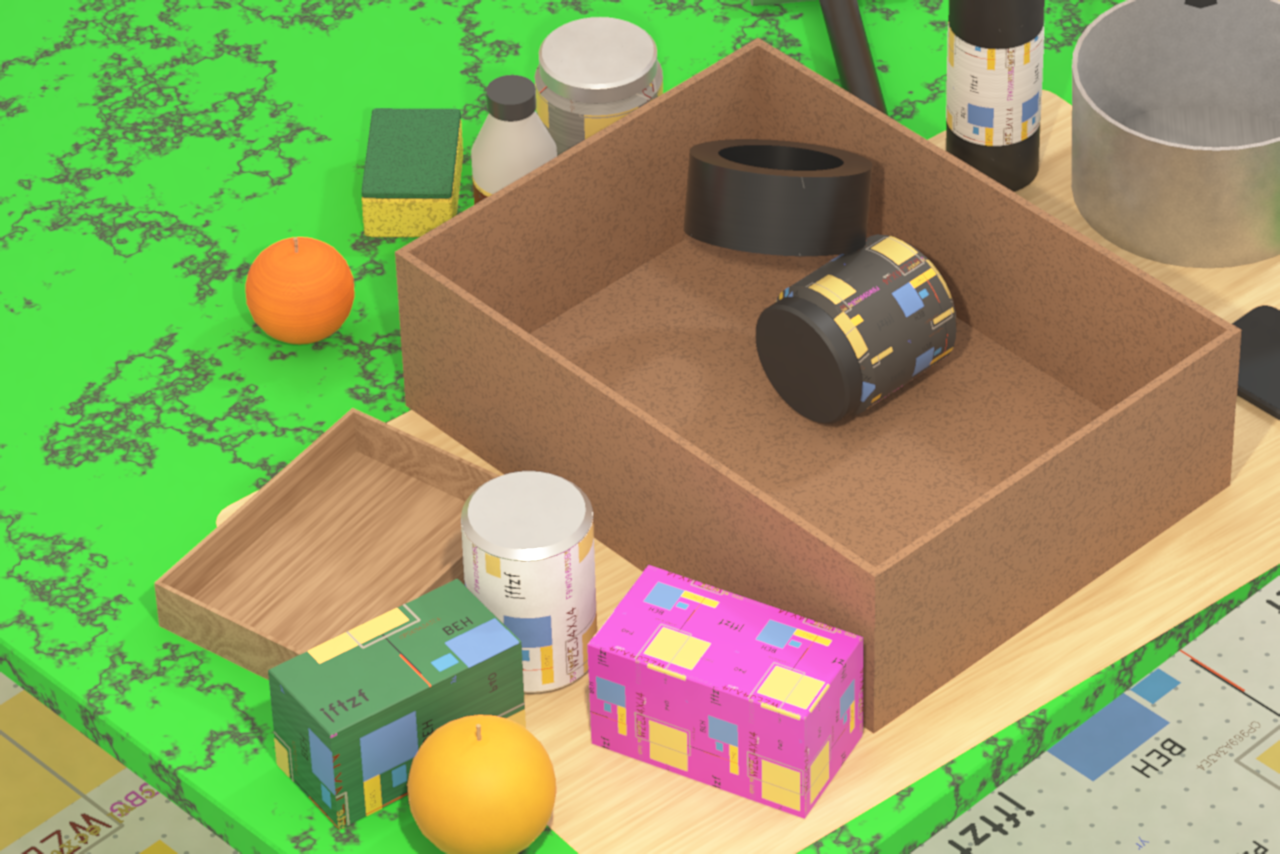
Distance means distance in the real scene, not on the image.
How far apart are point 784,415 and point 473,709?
0.343m

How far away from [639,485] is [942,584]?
19.8 cm

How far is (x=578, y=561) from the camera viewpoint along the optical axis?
2.853 meters

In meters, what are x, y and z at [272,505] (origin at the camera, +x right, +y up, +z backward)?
(-0.216, -0.046, -3.006)

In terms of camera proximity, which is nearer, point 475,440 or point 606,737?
point 606,737

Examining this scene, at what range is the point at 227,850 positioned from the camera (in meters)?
3.779

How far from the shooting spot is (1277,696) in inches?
152.62

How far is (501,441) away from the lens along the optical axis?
303.2 centimetres

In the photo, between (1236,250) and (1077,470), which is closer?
(1077,470)

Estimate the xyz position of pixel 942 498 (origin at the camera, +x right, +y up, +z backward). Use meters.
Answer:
(0.179, -0.042, -3.019)

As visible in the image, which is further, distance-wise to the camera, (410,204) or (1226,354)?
(410,204)

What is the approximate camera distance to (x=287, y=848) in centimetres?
281.7

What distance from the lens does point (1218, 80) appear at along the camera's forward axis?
10.779 feet

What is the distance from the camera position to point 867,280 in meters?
3.039

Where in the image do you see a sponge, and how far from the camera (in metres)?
(411, 171), 3.213 metres

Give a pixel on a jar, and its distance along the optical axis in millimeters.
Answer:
(856, 330), 3019 millimeters

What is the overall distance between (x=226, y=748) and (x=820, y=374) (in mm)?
431

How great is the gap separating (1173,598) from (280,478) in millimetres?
527

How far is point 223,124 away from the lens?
130.56 inches
